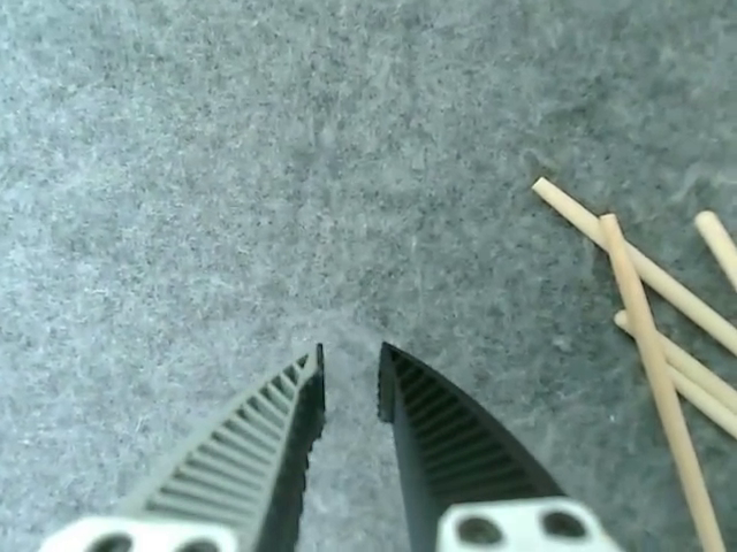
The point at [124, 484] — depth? 16.5 centimeters.
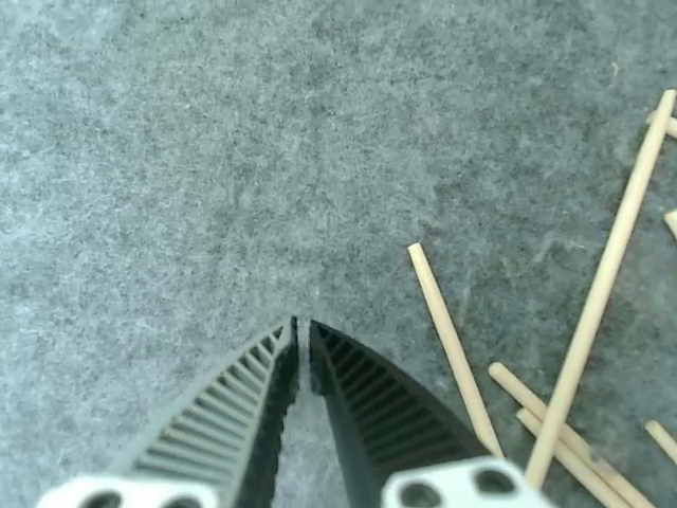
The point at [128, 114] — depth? 16.9 centimeters.
